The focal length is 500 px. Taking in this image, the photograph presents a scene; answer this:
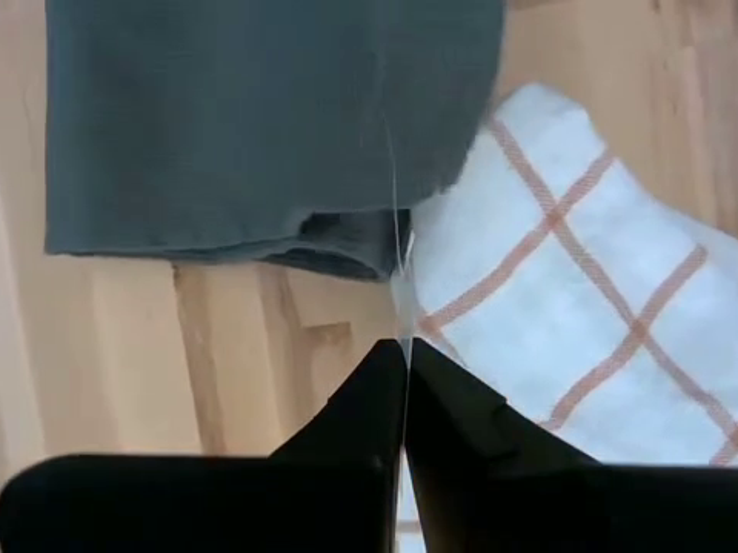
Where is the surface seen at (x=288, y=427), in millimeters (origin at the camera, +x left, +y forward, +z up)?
(42, 255, -78)

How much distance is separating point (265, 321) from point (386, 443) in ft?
0.648

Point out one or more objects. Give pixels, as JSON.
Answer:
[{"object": "checked towel", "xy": [586, 309]}, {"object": "thin pale thread", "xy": [406, 307]}]

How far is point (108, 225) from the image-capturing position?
231mm

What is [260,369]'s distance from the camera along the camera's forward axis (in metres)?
0.253

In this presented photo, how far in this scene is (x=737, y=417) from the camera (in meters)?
0.215

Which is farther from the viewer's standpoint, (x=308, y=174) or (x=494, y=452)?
(x=308, y=174)

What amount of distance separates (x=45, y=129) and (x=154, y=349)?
0.121 meters

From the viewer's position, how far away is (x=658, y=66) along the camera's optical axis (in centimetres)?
24.1

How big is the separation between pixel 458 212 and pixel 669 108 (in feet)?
0.406

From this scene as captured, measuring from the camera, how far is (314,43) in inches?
8.51

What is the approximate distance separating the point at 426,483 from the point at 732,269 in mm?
202

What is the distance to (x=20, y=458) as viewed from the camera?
0.845 feet

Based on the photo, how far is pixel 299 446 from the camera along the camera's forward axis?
0.202 ft

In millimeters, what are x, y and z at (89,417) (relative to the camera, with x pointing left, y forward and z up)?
(150, 256, -75)

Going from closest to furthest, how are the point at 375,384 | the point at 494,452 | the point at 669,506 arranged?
the point at 669,506 → the point at 494,452 → the point at 375,384

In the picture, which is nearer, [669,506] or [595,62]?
[669,506]

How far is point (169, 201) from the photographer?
0.751 ft
